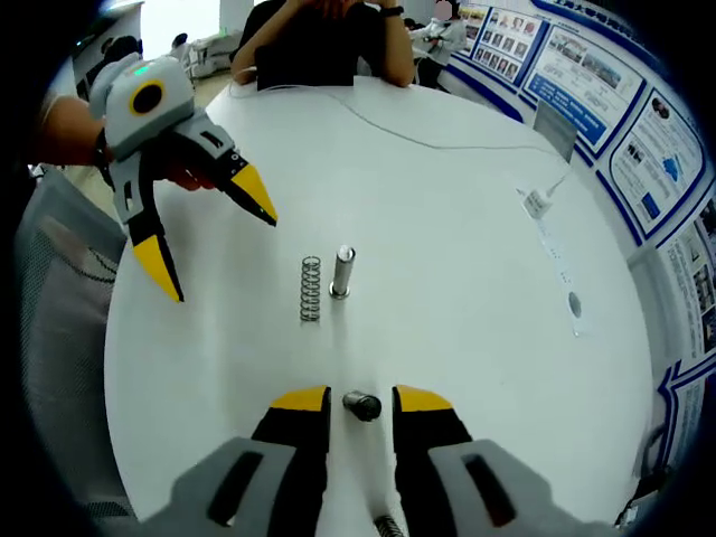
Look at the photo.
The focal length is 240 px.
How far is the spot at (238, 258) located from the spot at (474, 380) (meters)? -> 0.236 meters
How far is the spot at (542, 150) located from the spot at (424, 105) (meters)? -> 0.451 meters
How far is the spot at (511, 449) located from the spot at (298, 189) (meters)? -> 0.351 meters
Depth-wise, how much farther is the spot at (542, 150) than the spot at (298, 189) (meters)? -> 0.280 meters
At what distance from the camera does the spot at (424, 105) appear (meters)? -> 0.428 meters
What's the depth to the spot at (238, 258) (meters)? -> 0.191 meters
